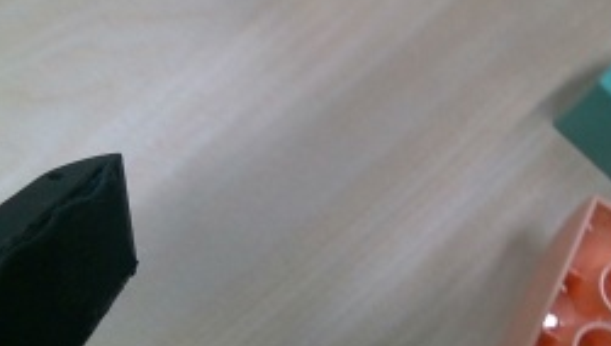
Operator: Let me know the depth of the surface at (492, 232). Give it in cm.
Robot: It's 14.4 cm away.
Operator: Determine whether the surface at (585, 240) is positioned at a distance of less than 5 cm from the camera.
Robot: Nope
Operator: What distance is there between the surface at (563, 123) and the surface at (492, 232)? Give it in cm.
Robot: About 3.9 cm apart.
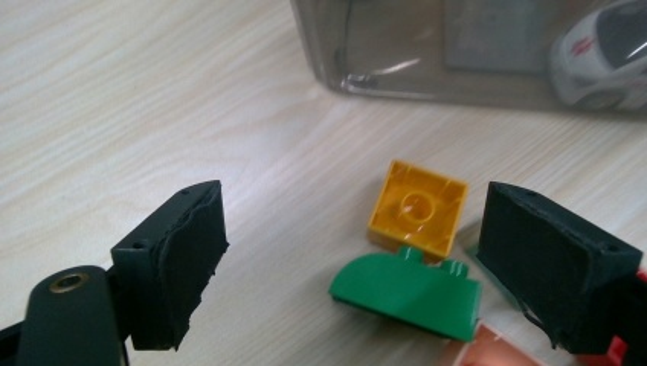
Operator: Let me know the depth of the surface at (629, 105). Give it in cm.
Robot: It's 15.3 cm away.
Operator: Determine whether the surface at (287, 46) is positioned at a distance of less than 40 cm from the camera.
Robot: Yep
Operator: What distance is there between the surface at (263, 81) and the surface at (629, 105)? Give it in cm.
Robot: About 18.1 cm apart.
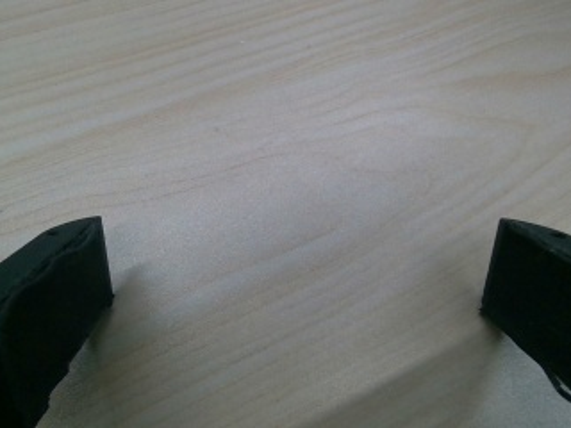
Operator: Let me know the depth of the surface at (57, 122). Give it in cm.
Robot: It's 11.7 cm away.
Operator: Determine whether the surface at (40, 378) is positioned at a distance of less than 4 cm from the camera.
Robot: Nope
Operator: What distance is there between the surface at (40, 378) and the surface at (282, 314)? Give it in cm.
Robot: About 5.2 cm apart.
